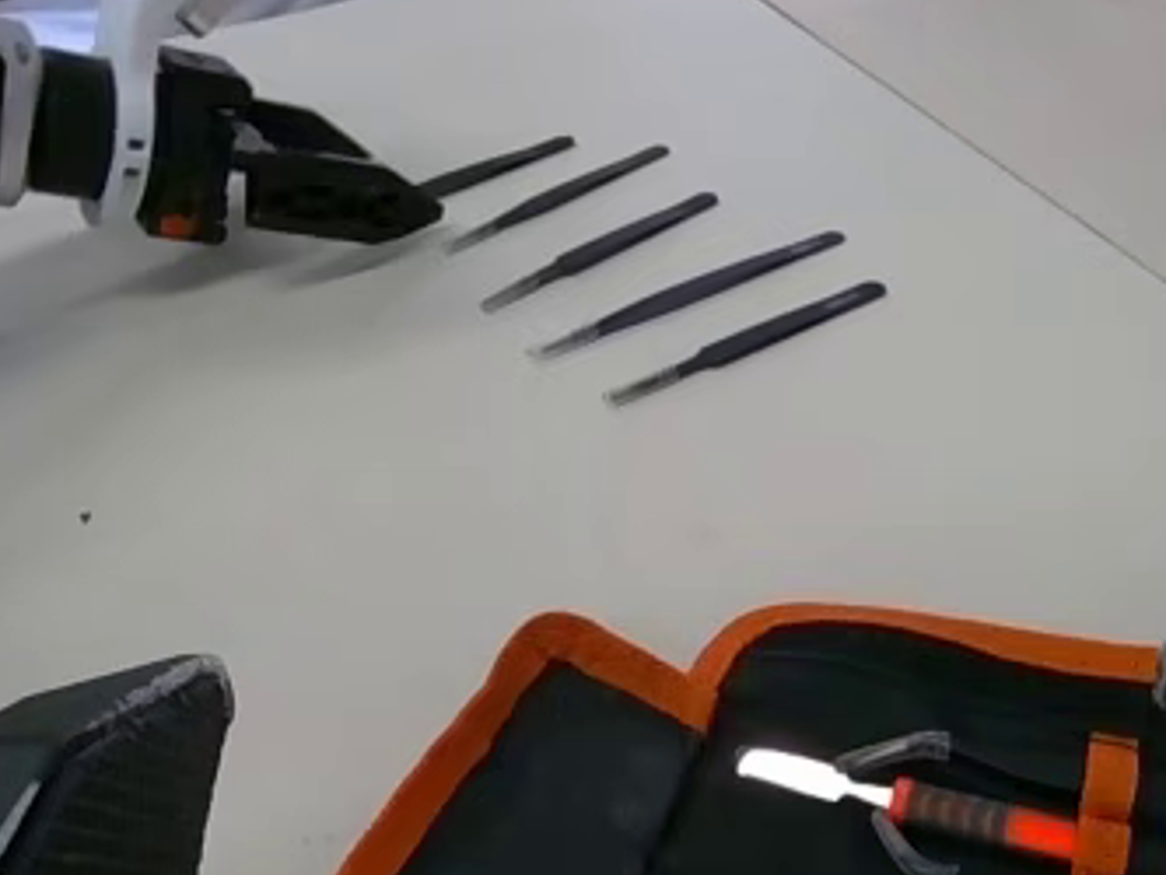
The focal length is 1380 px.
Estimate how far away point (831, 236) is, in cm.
46.5
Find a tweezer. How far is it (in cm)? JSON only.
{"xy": [751, 271], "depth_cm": 45.1}
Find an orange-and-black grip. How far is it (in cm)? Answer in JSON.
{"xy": [922, 806], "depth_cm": 26.7}
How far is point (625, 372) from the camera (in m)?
0.417
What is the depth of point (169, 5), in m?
0.449
